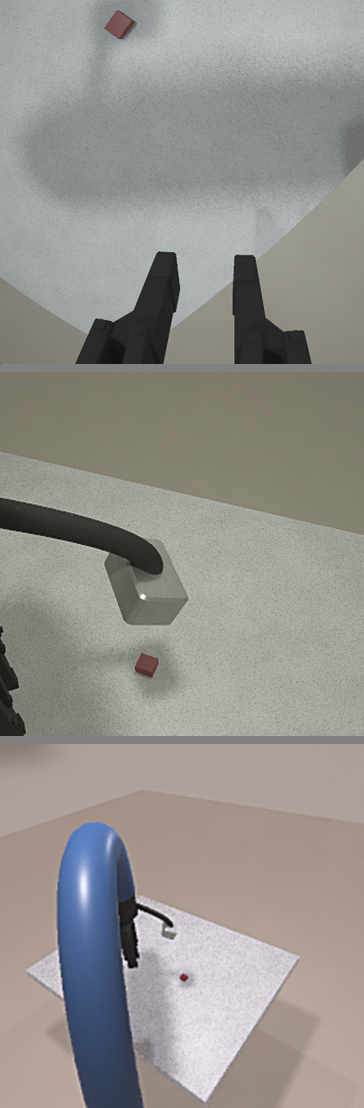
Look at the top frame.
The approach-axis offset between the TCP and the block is 16.2 centimetres.
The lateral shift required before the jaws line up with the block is 9.1 centimetres to the left.
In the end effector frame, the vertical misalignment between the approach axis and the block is 12.6 centimetres up.
